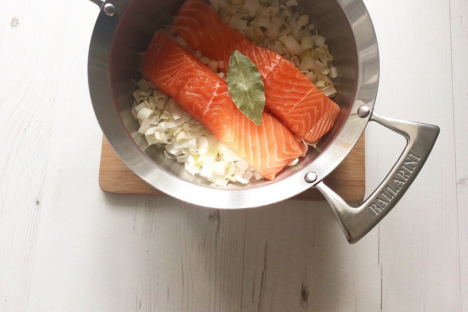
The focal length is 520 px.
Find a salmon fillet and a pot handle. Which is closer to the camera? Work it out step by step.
Salmon fillet: pixel (218, 108), depth ≈ 42.9 cm
Pot handle: pixel (390, 182), depth ≈ 37.0 cm
Comparison: 37.0 < 42.9
Closer: pot handle
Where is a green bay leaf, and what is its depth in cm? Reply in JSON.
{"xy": [246, 86], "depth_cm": 41.8}
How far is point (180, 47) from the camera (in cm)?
43.8
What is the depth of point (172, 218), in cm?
46.6
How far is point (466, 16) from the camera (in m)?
0.49
